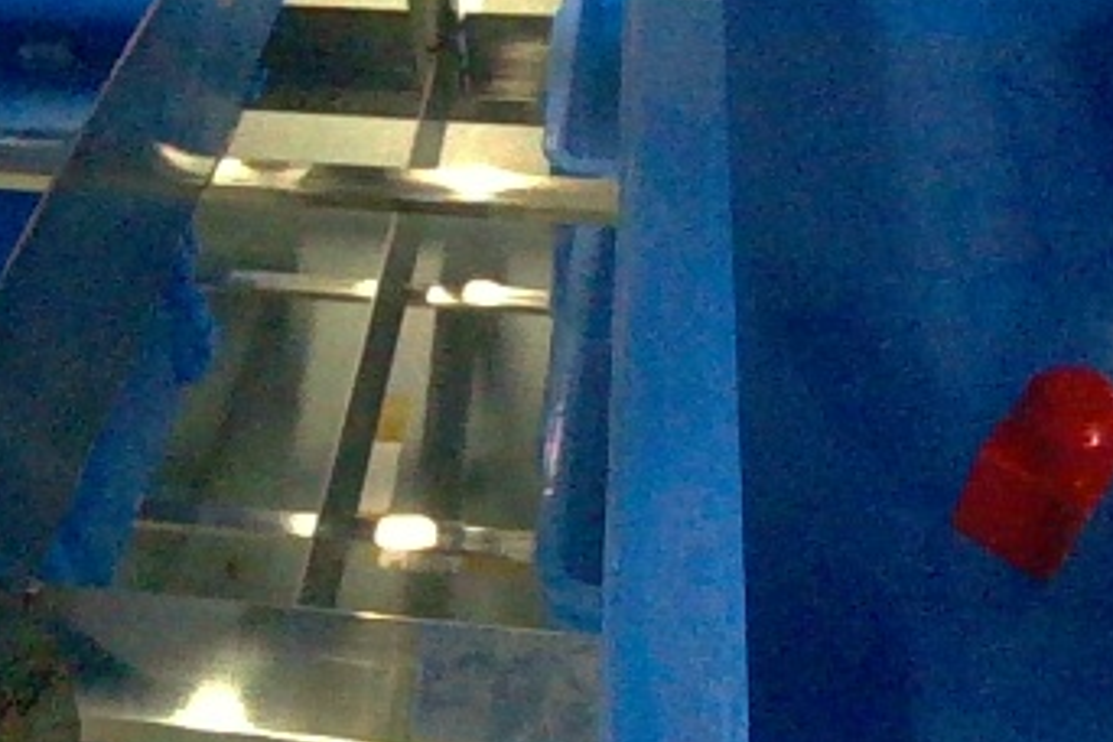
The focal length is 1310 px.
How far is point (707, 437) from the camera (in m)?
0.193
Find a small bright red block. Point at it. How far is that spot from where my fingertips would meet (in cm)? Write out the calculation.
Where the fingertips would meet: pixel (614, 696), depth ≈ 10.1 cm
Small bright red block: pixel (1043, 470), depth ≈ 33.1 cm
Ahead = object depth - fingertip depth = 33.1 - 10.1 = 23.0 cm
Right of the fingertips ≈ 13.0 cm
Down from the fingertips ≈ -0.5 cm
Distance = sqrt(ahead^2 + right^2 + down^2) = sqrt(23.0^2 + 13.0^2 + (-0.5)^2) = 26.4 cm
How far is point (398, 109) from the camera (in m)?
1.169
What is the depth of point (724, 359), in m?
0.202
